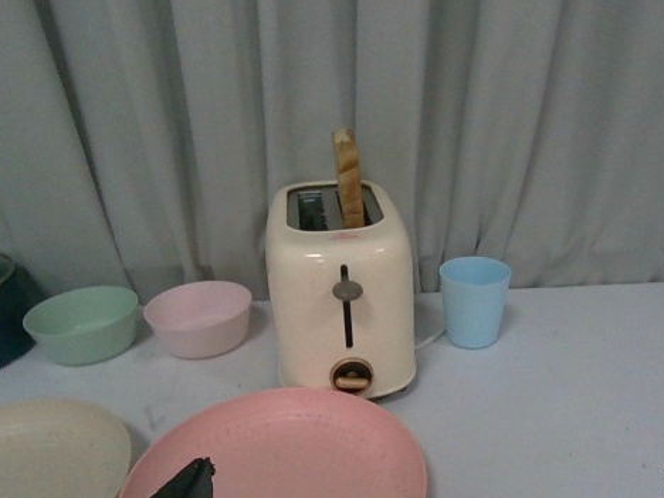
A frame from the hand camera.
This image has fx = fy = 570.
**Question:** Shift needed to aim at the pink plate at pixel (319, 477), excluding any forward motion? Reply in plain English.
**Answer:** 5.4 centimeters left and 26.4 centimeters down.

**Question:** From the tips of the fingers, how far forward along the approach axis is the pink plate? Reply in plain English.
**Answer:** The pink plate: 26.7 centimeters.

